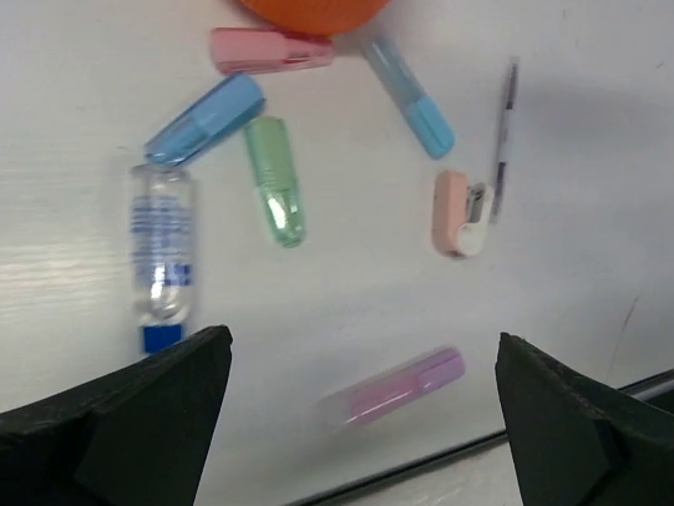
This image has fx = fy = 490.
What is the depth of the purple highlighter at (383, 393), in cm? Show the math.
Actual span: about 11.6 cm
Edge pixels: (324, 419), (463, 361)
Span in pixels = sqrt((463 - 324)^2 + (419 - 361)^2) = 151 px
Depth = focal length * actual span / span in pixels = 490 * 11.6 / 151 = 37.6 cm
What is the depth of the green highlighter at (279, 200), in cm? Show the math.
Actual span: about 8.5 cm
Edge pixels: (262, 117), (290, 247)
Span in pixels = sqrt((290 - 262)^2 + (247 - 117)^2) = 133 px
Depth = focal length * actual span / span in pixels = 490 * 8.5 / 133 = 31.3 cm
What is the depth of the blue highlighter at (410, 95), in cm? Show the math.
Actual span: about 10.3 cm
Edge pixels: (371, 33), (446, 152)
Span in pixels = sqrt((446 - 371)^2 + (152 - 33)^2) = 141 px
Depth = focal length * actual span / span in pixels = 490 * 10.3 / 141 = 35.8 cm
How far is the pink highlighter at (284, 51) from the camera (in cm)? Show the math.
Actual span: about 8.4 cm
Edge pixels: (211, 51), (333, 51)
Span in pixels = 333 - 211 = 122 px
Depth = focal length * actual span / span in pixels = 490 * 8.4 / 122 = 33.7 cm
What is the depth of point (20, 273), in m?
0.262
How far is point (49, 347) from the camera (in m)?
0.267
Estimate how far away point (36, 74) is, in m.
0.270
